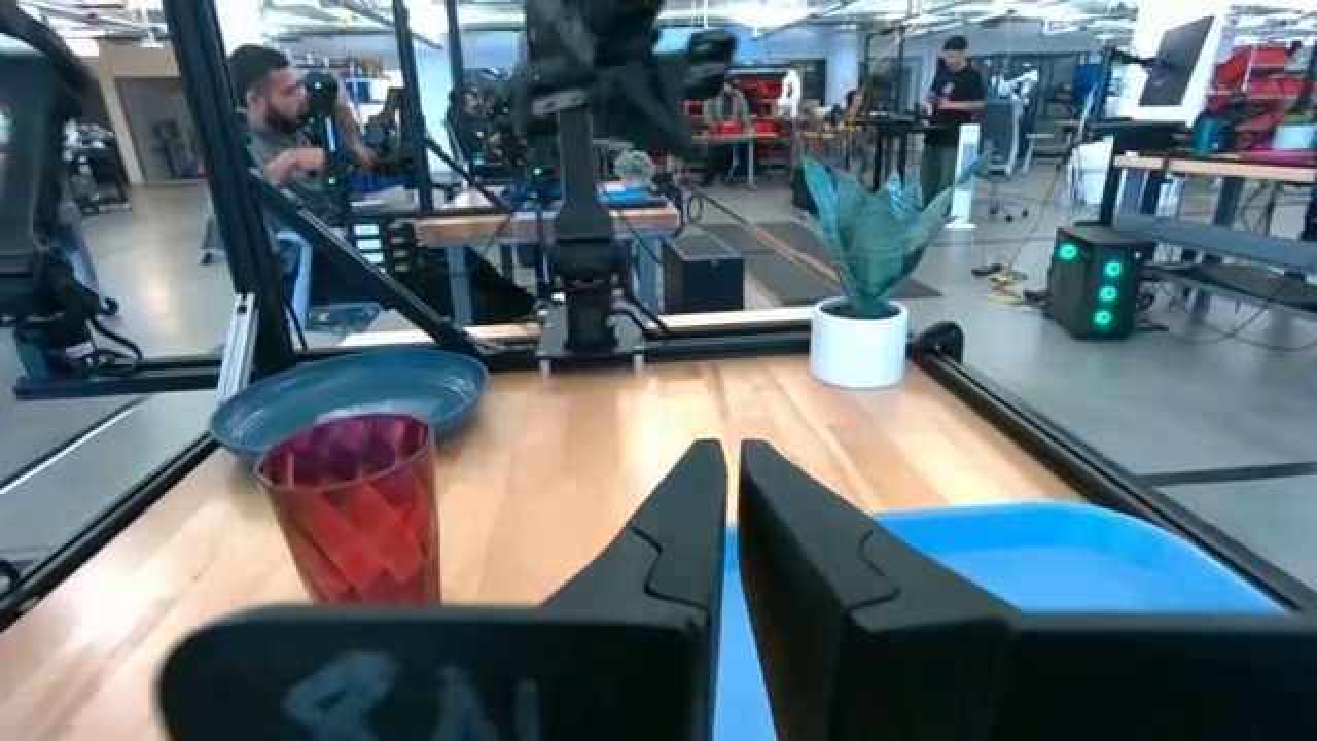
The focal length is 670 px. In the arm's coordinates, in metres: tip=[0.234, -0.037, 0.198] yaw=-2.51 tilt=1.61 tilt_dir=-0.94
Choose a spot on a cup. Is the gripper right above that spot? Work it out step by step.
Cup: at (377, 534)
Going straight down, the gripper lands: below the image
Offset right in the image ~ -0.150 m
Offset up in the image ~ 0.185 m
Image right, in the arm's axes = (cos(yaw), sin(yaw)) = (cos(-2.51), sin(-2.51)) = (-0.807, -0.590)
Image up, in the arm's axes = (-sin(yaw), cos(yaw)) = (0.590, -0.807)
Move = offset right * image right + offset up * image up = -0.150 * (-0.807, -0.590) + 0.185 * (0.590, -0.807) = (0.230, -0.061) m
Goal = tip + move = (0.234, -0.037) + (0.230, -0.061) = (0.464, -0.098) m
Distance to move = sqrt(0.230**2 + (-0.061)**2) = 0.238 m
Lined up (within 0.02 m)? 0.238 >= 0.02, so no
